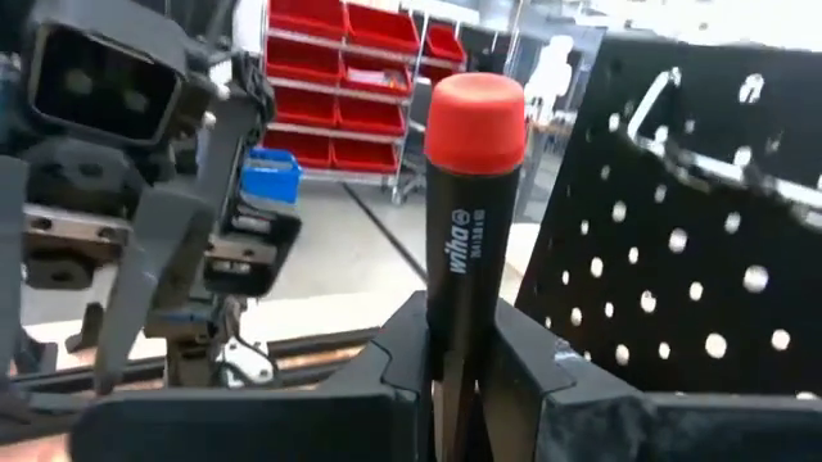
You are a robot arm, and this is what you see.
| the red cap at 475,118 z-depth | 55 mm |
